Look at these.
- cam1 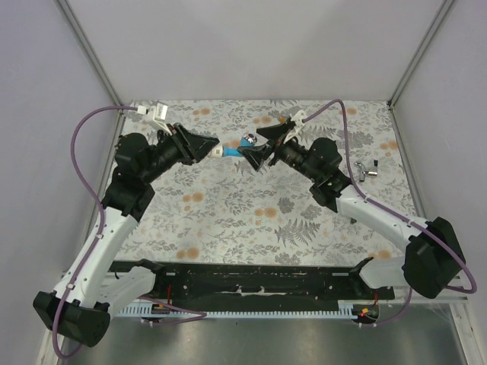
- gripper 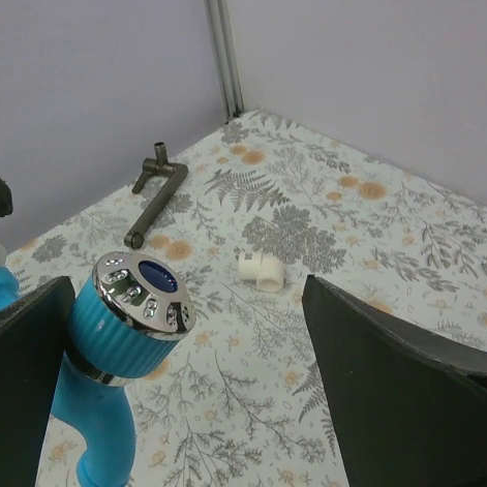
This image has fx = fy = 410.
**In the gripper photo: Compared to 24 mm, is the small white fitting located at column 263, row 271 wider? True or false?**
true

